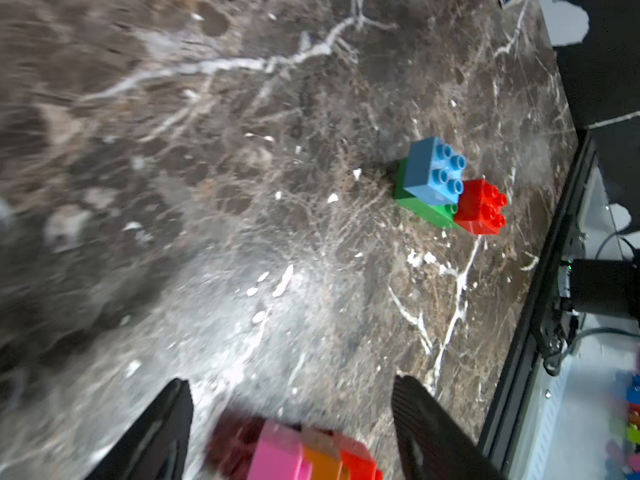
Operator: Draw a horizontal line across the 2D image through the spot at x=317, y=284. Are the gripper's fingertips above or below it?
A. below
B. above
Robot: A.
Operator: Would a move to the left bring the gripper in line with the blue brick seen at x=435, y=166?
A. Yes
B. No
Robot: B.
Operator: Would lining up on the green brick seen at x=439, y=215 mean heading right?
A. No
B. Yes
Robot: B.
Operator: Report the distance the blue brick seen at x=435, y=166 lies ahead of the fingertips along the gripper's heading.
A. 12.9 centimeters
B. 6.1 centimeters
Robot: A.
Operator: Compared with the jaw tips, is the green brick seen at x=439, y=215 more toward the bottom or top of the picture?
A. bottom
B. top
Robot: B.
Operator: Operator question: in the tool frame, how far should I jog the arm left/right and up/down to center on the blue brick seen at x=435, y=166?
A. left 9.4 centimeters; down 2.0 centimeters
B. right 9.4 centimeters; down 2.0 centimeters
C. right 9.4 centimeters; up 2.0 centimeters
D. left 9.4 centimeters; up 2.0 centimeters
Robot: C.
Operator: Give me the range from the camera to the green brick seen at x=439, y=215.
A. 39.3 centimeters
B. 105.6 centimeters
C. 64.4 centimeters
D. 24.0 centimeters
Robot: D.
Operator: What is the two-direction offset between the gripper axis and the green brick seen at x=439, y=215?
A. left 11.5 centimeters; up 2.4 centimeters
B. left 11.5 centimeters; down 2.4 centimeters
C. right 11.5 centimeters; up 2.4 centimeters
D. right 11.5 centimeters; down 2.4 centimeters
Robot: D.
